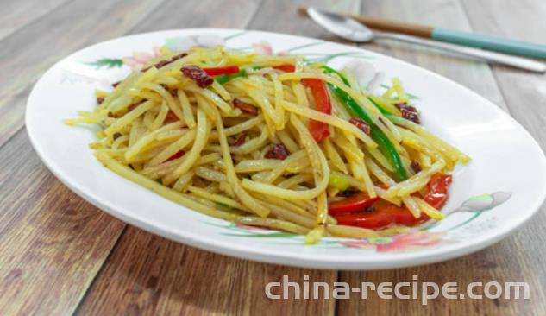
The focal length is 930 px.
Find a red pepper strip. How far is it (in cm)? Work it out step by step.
Location: (397, 212)
Opposite edges: (339, 224), (447, 192)
Span in the image = √((447 - 339)² + (224 - 192)²) = 113 px
Real span ≈ 5.0 cm
Depth = focal length × real span / span in the image = 930 × 5.0 / 113 = 41.2 cm
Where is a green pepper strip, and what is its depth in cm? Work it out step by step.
Location: (373, 128)
Opposite edges: (324, 66), (406, 178)
Span in the image = √((406 - 324)² + (178 - 66)²) = 139 px
Real span ≈ 6.6 cm
Depth = focal length × real span / span in the image = 930 × 6.6 / 139 = 44.2 cm
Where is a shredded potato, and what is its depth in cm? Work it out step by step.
Location: (266, 141)
Opposite edges: (69, 120), (466, 161)
Span in the image = √((466 - 69)² + (161 - 120)²) = 399 px
Real span ≈ 18.6 cm
Depth = focal length × real span / span in the image = 930 × 18.6 / 399 = 43.4 cm
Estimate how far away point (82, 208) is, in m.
0.42
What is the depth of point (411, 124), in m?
0.47
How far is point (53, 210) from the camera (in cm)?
41.6
